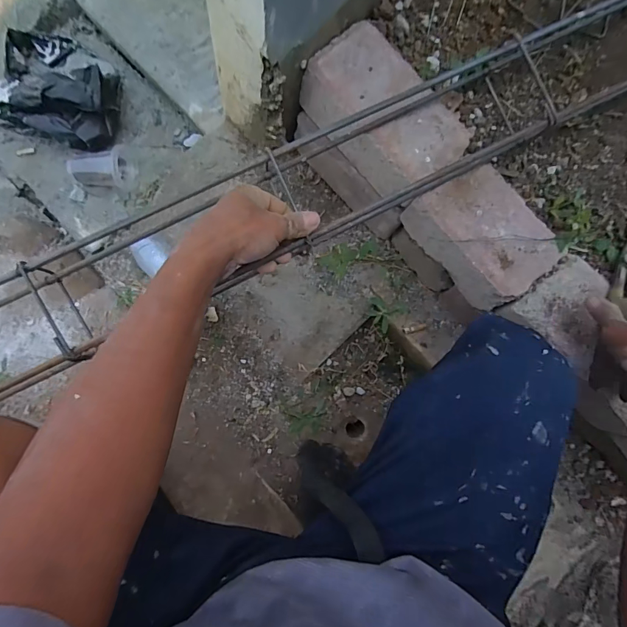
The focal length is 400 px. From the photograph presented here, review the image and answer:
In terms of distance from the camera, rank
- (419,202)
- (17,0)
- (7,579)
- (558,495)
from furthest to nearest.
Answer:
1. (17,0)
2. (558,495)
3. (419,202)
4. (7,579)

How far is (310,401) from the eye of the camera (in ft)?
2.150

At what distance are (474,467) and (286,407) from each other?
35.1cm

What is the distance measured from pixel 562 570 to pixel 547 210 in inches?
19.62

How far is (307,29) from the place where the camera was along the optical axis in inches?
16.84

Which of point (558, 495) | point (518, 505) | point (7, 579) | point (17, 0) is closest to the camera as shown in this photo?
point (7, 579)

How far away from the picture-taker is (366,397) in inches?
25.99

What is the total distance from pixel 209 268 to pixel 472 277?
1.096 feet

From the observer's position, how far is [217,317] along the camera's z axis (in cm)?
66.5

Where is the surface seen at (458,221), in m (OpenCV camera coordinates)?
(0.173, -0.109, 0.472)

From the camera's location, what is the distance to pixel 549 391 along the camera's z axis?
34.8 centimetres

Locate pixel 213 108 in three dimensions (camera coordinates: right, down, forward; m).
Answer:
(-0.166, -0.339, 0.656)

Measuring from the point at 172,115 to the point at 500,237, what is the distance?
1.950ft

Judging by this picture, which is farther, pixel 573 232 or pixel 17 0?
pixel 17 0

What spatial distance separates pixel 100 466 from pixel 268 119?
46.5 centimetres

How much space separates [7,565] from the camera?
0.658ft

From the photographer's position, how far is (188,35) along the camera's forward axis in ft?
2.198

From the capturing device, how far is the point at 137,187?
69.3cm

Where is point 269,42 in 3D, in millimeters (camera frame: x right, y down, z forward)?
(-44, -272, 397)

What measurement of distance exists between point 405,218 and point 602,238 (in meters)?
0.244

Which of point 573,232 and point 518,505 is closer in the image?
point 518,505

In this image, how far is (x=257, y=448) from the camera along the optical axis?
640 millimetres

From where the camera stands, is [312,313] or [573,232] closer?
[573,232]
